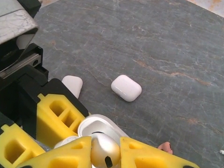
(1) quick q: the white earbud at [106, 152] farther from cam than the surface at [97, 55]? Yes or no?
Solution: no
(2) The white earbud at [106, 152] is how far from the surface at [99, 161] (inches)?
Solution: approx. 0.2 inches
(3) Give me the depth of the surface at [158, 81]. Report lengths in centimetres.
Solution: approx. 40.4 centimetres
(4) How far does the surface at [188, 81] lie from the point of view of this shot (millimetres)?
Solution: approx. 403 millimetres
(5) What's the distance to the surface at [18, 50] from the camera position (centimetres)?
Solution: approx. 9.0 centimetres
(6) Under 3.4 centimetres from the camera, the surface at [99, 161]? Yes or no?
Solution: no
